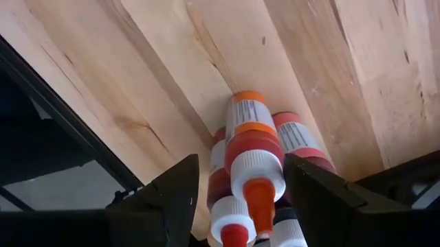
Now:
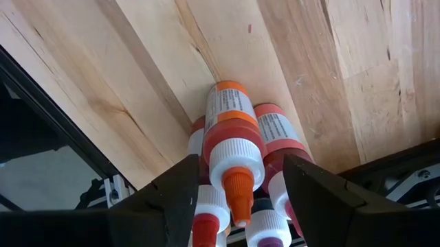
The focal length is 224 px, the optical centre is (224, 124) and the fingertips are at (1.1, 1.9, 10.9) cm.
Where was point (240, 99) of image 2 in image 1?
[255, 110]
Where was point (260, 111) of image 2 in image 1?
[279, 120]
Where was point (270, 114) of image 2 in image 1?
[288, 123]
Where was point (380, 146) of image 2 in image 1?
[404, 150]
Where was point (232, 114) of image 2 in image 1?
[249, 125]
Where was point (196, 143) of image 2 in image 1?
[218, 155]
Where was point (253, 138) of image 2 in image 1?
[272, 149]
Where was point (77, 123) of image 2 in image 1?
[103, 140]
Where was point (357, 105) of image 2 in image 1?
[377, 109]
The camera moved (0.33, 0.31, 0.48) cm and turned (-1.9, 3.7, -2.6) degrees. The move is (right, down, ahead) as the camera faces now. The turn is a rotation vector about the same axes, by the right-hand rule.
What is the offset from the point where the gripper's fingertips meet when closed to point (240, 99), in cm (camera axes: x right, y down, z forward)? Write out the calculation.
Match in image 1: (255, 110)
Lens distortion: small
With the camera's turn undone = (255, 110) rotated by (1.9, -3.7, 2.6) degrees = (241, 104)
Parallax in y = 104 - 99 = 5 px, too small to triangulate
Depth ~ 14.5 cm
Right of the camera = (x - centre x) * depth / focal length = (240 - 224) * 14.5 / 224 = 1.0 cm
Down from the camera = (y - centre y) * depth / focal length = (99 - 124) * 14.5 / 224 = -1.6 cm
Offset = (right, down, depth) - fingertips = (1.0, -1.6, 14.5) - (1.1, 1.9, 10.9) = (-0.1, -3.5, 3.6) cm
Between the fingers? no
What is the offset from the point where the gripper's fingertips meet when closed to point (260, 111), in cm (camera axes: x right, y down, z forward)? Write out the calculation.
Match in image 1: (279, 120)
Lens distortion: small
With the camera's turn undone = (279, 120) rotated by (1.9, -3.7, 2.6) degrees = (264, 115)
Parallax in x = 264 - 260 = 4 px, too small to triangulate
Depth ~ 17.7 cm
Right of the camera = (x - centre x) * depth / focal length = (260 - 224) * 17.7 / 224 = 2.8 cm
Down from the camera = (y - centre y) * depth / focal length = (111 - 124) * 17.7 / 224 = -1.0 cm
Offset = (right, down, depth) - fingertips = (2.8, -1.0, 17.7) - (1.1, 1.9, 10.9) = (1.7, -2.9, 6.8) cm
Between the fingers? no
